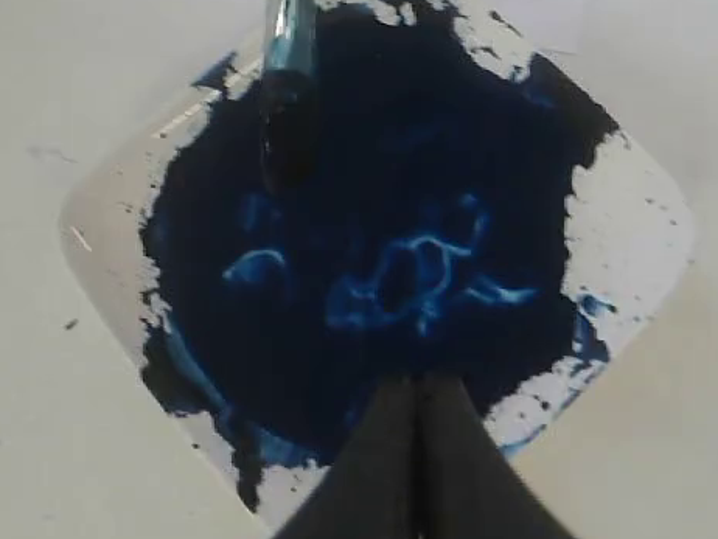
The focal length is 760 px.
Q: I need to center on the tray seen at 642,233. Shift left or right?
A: right
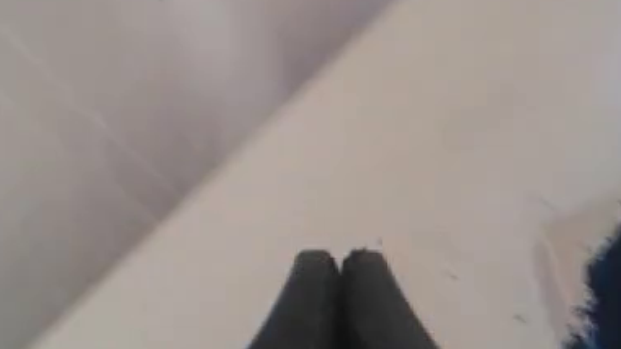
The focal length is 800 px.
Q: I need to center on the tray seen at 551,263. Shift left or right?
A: right
